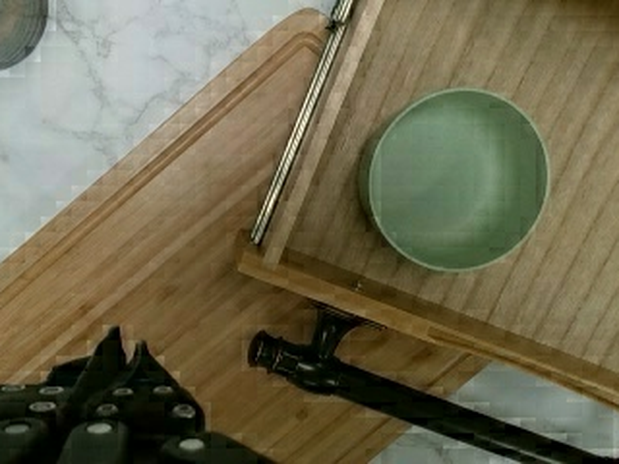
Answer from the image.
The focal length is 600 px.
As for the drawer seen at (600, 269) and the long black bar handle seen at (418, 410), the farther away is the drawer.
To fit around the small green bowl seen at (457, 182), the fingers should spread 12cm.
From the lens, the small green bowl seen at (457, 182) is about 43cm away.
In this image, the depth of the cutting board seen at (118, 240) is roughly 44cm.
